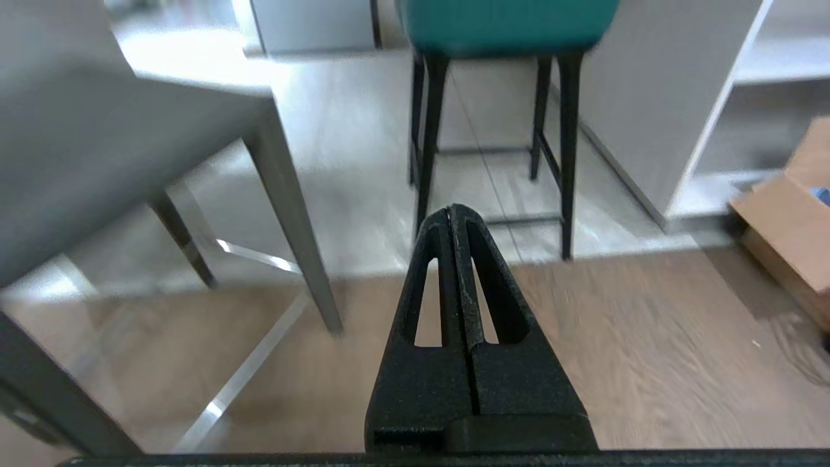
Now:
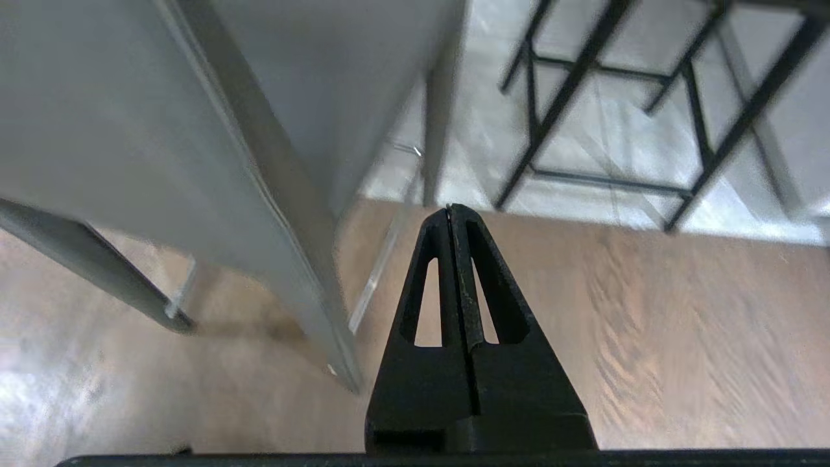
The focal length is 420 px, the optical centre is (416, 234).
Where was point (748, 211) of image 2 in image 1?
[631, 234]
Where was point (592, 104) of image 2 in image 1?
[486, 182]
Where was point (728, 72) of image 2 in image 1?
[591, 144]
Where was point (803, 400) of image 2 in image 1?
[719, 372]
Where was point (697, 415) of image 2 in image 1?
[626, 405]
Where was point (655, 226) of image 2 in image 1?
[554, 257]
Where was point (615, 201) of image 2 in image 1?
[516, 245]
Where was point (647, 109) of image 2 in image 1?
[531, 177]
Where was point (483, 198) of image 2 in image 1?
[402, 263]
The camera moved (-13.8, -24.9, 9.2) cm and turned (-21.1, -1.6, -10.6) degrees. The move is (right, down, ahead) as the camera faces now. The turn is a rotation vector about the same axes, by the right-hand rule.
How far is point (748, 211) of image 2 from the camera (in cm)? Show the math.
Same point in image 1: (631, 234)
Lens distortion: small
Without the rotation = (631, 234) rotated by (21.1, 1.6, 10.6) degrees = (669, 117)
Disparity in y = 117 - 211 = -94 px
Pixels from centre = 117 - 234 = -117 px
Depth = (focal length * move down - pixels from centre * move ahead) / disparity = (420 * (-24.9) - (-117) * 9.2) / (-94) = (-10458 - (-1076.4)) / (-94) = -9381.6 / (-94) = 99.8 cm
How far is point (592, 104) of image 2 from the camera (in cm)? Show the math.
Same point in image 1: (486, 182)
Lens distortion: small
Without the rotation = (486, 182) rotated by (21.1, 1.6, 10.6) degrees = (532, 27)
Disparity in y = 27 - 104 = -77 px
Pixels from centre = 27 - 234 = -207 px
Depth = (focal length * move down - pixels from centre * move ahead) / disparity = (420 * (-24.9) - (-207) * 9.2) / (-77) = (-10458 - (-1904.4)) / (-77) = -8553.6 / (-77) = 111.1 cm
